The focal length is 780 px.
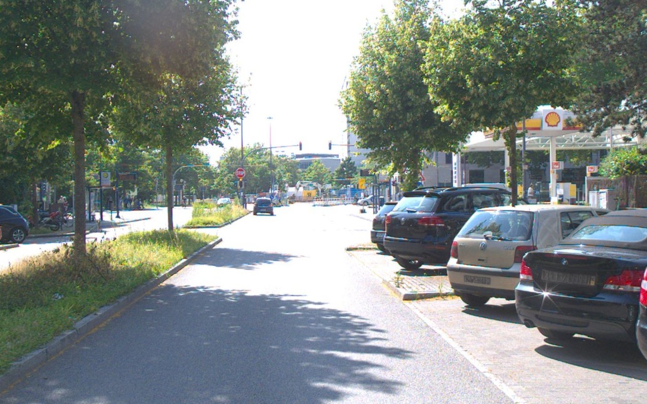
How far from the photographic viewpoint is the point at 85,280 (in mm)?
12096

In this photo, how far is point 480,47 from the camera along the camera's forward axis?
14266 mm

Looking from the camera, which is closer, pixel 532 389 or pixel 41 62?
pixel 532 389

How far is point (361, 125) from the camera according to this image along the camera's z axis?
83.9 ft

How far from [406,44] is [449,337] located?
16.5 m

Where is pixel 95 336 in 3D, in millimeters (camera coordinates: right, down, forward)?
(-2546, 1431, 8694)

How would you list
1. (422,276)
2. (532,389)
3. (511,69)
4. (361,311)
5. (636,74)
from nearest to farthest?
1. (532,389)
2. (361,311)
3. (511,69)
4. (422,276)
5. (636,74)

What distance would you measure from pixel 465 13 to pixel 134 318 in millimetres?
8598

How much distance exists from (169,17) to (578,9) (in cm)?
729

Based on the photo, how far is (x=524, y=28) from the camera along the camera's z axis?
1415cm

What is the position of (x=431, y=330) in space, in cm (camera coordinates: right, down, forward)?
(128, 146, 939)

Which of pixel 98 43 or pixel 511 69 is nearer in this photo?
pixel 98 43

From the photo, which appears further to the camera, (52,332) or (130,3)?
(130,3)

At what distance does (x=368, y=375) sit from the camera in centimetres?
697

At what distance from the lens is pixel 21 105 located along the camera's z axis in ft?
43.3

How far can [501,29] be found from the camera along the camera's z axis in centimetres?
1435

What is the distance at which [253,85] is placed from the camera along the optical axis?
25376 mm

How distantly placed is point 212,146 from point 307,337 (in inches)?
645

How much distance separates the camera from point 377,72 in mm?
24921

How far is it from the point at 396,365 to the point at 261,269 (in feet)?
32.6

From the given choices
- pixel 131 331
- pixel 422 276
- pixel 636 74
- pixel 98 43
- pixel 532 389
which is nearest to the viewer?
pixel 532 389

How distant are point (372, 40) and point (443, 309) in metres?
15.3

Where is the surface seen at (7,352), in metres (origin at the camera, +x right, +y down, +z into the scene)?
(-2.77, 1.26, 6.81)
